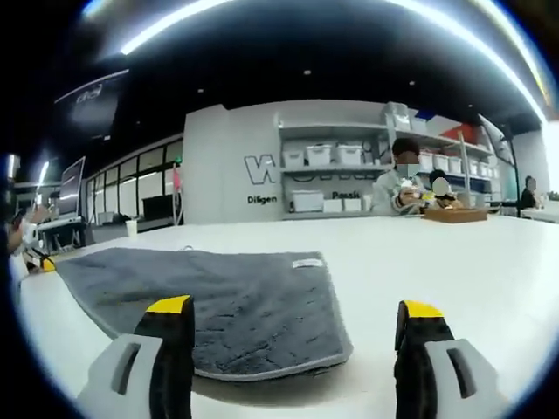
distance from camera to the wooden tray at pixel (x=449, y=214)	0.6 m
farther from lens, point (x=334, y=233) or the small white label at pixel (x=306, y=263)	point (x=334, y=233)
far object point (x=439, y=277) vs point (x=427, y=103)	point (x=427, y=103)
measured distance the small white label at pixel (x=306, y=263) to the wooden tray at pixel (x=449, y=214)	0.8 m
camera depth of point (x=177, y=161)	3.3 m
